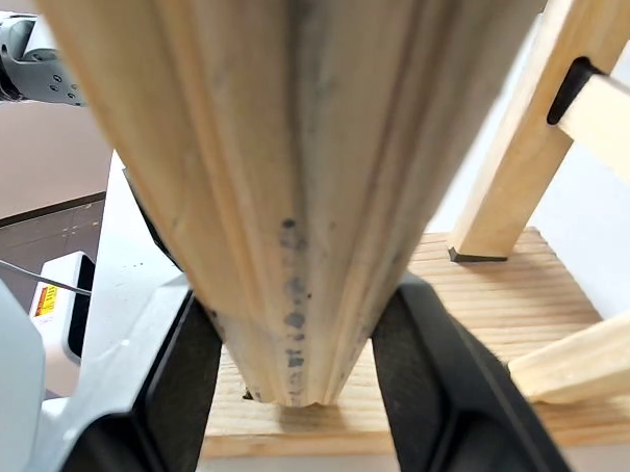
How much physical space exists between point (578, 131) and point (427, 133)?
0.153 m

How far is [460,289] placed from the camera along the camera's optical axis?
203 mm

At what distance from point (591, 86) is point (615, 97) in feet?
0.042

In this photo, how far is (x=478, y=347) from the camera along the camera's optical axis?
0.061 meters

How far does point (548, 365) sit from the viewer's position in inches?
5.34

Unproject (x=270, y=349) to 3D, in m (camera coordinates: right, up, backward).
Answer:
(-0.012, -0.030, -0.080)

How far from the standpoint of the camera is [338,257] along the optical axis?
58mm

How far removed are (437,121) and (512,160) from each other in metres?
0.166

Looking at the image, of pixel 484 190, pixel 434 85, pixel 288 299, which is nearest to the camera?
pixel 434 85

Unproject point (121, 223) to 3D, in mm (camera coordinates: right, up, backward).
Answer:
(-194, 13, -313)

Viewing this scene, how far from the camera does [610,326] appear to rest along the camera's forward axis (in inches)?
4.36

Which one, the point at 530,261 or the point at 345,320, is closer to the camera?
the point at 345,320

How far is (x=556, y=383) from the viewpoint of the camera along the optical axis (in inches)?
5.21

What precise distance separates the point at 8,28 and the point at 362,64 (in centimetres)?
33.1

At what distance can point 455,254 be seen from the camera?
21.8cm

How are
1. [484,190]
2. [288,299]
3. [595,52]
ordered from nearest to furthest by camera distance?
[288,299] → [595,52] → [484,190]

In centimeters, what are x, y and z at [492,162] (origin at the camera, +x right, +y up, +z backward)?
(10.3, 4.2, -18.9)

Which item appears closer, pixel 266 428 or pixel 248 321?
pixel 248 321

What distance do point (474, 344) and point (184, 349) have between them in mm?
57

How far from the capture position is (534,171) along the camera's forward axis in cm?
18.3

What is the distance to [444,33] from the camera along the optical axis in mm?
37

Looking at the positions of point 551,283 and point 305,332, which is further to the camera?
point 551,283
